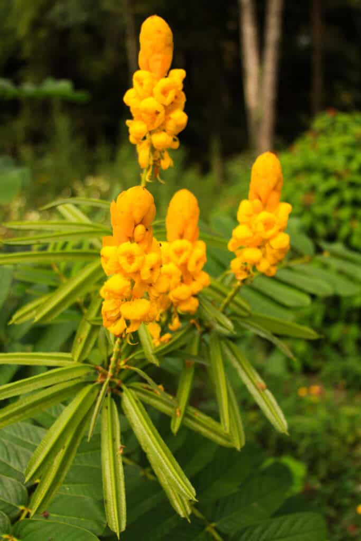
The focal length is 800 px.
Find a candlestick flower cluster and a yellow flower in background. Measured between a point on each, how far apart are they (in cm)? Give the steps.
Candlestick flower cluster: pixel (261, 222), depth ~ 75.5 cm
Yellow flower in background: pixel (156, 99), depth ~ 79.5 cm
Difference in the image plane ~ 16.1 cm
Depth difference = 79.5 - 75.5 = 4.0 cm
Straight-line distance = sqrt(difference in the image plane**2 + depth difference**2) = sqrt(16.1**2 + 4.0**2) = 16.6 cm
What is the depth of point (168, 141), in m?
0.81
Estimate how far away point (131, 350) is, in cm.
80.9
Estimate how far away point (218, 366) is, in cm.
83.0
